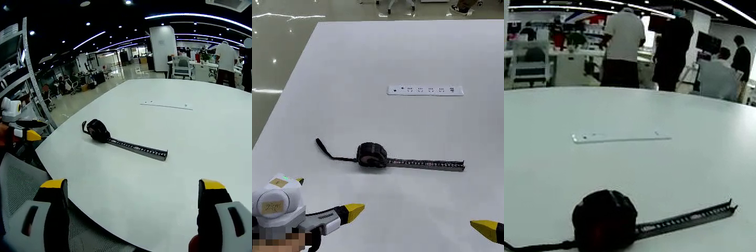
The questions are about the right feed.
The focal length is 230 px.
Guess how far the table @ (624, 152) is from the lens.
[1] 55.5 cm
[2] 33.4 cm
1
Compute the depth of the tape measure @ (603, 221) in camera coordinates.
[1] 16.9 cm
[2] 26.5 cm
2
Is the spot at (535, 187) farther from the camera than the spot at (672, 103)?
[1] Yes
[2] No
2
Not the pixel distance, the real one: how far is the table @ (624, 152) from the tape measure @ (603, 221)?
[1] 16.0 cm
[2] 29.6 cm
2
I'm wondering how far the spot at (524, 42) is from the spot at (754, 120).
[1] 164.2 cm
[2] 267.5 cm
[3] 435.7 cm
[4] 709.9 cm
2
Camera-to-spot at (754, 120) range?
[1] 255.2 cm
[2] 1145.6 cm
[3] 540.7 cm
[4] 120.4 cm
4
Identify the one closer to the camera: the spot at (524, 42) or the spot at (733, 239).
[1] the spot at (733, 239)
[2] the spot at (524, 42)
1
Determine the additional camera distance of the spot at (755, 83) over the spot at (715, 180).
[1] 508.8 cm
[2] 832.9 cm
1
